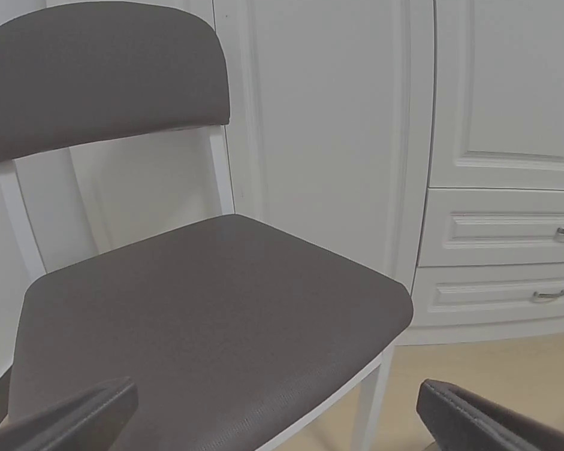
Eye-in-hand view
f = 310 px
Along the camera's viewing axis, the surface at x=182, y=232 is 477 mm out.
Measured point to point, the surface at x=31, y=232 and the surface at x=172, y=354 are 311 mm apart.
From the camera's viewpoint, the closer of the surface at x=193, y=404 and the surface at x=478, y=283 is the surface at x=193, y=404.
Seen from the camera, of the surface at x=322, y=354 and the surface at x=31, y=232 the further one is the surface at x=31, y=232.
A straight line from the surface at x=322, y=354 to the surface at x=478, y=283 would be 621 mm long.
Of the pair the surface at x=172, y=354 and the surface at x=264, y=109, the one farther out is the surface at x=264, y=109.
